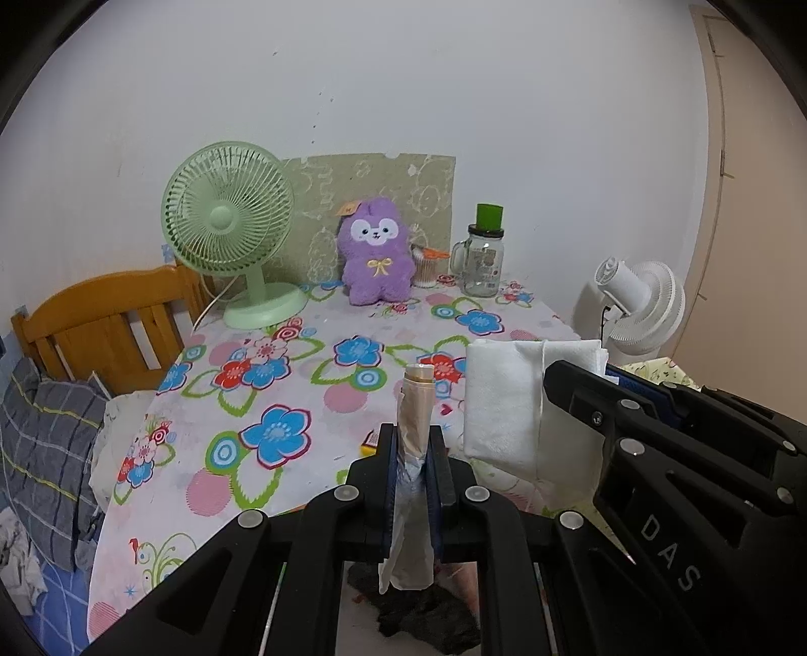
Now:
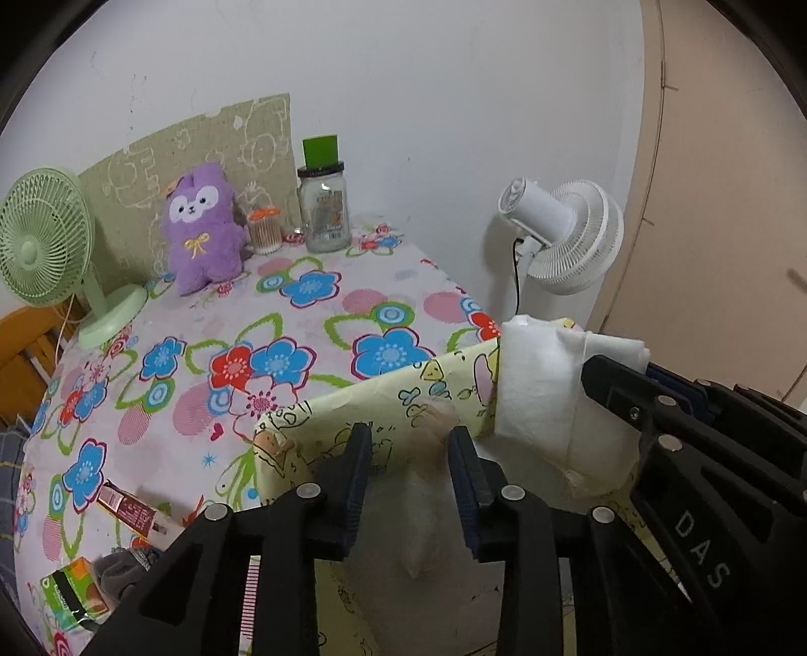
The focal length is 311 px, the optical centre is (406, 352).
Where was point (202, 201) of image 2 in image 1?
[385, 230]
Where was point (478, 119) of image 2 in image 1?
[586, 203]
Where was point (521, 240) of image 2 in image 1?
[608, 308]
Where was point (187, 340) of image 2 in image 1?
[383, 342]
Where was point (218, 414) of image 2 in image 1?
[441, 398]
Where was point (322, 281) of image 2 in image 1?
[487, 318]
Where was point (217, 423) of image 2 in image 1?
[444, 403]
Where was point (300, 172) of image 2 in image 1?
[471, 229]
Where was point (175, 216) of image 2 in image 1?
[358, 236]
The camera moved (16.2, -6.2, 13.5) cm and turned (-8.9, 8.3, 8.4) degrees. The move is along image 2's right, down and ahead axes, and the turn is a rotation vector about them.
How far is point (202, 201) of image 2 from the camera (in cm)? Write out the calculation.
In image 1: (385, 230)
Lens distortion: too large to triangulate
Depth by eye ≈ 36.5 cm
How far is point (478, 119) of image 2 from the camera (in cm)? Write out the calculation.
In image 1: (586, 203)
Lens distortion: too large to triangulate
Depth by eye ≈ 51.9 cm
